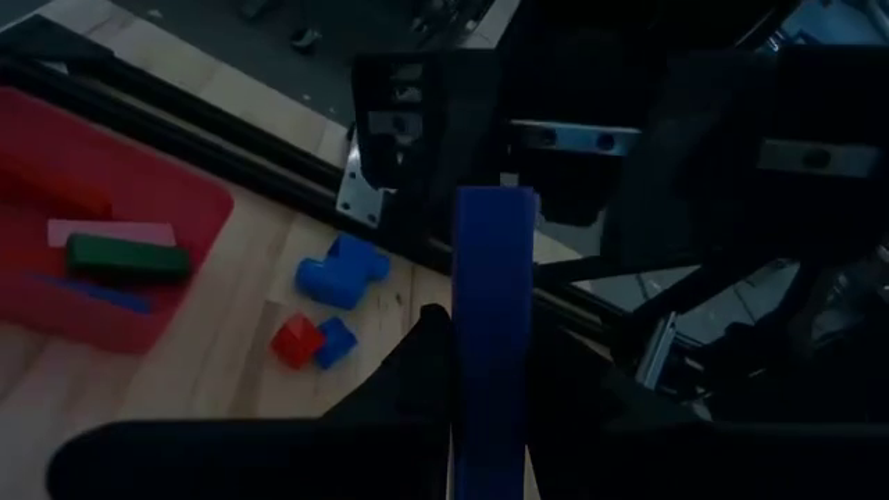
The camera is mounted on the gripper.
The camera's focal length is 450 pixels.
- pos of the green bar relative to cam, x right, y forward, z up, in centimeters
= -23.1, 29.8, -0.3
